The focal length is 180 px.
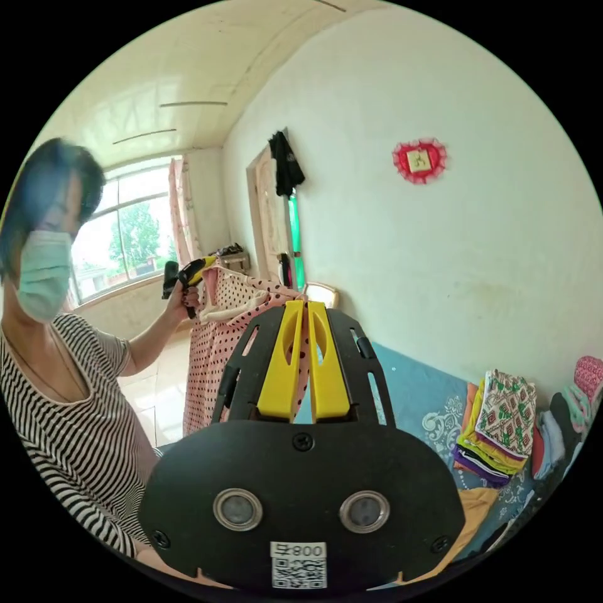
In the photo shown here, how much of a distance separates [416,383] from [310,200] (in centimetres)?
137.7

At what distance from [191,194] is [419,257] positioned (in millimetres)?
3452

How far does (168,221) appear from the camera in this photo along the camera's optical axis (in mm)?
2403

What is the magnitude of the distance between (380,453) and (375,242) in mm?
1032

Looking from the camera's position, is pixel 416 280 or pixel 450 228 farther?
pixel 416 280

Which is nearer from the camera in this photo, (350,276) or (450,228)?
(450,228)

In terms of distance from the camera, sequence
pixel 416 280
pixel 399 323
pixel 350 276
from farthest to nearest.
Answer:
1. pixel 350 276
2. pixel 399 323
3. pixel 416 280

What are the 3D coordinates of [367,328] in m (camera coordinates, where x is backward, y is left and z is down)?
(-1.145, -0.432, 0.147)

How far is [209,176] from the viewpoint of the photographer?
242.8cm

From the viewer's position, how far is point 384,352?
1.004 meters

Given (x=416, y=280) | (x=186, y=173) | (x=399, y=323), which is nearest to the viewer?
(x=416, y=280)

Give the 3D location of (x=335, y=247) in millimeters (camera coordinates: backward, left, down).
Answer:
(-1167, -218, -410)

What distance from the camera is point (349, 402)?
0.061 m

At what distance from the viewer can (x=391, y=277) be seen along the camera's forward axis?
898 millimetres

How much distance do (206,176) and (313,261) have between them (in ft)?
9.454

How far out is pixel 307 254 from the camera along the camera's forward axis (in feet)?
4.706

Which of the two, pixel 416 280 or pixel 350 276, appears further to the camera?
pixel 350 276

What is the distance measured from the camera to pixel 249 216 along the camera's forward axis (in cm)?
215.5

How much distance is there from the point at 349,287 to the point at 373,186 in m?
0.650

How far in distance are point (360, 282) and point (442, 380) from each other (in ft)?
2.467

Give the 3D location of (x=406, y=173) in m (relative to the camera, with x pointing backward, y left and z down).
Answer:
(-0.615, -0.496, -0.641)

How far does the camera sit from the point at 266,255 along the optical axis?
226.4 centimetres

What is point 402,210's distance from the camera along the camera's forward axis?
71.7cm
